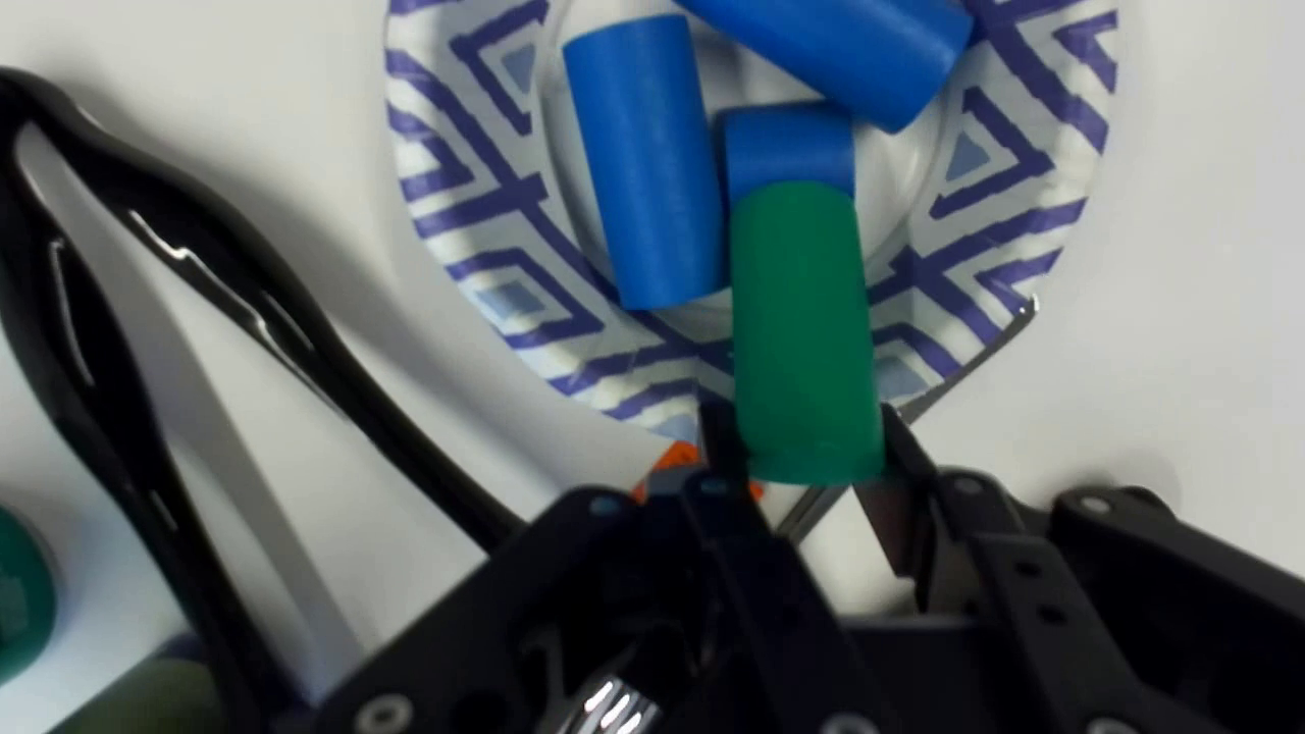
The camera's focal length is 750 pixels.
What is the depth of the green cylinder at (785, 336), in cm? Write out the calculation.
Real size ≈ 2.8 cm
Edges: (734, 343), (868, 327)
Apparent size = √((868 − 734)² + (343 − 327)²) = 135 px
Depth = focal length × real size / apparent size = 750 × 2.8 / 135 = 15.6 cm
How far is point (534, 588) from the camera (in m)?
0.100
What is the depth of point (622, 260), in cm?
17.5
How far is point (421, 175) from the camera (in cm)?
16.1
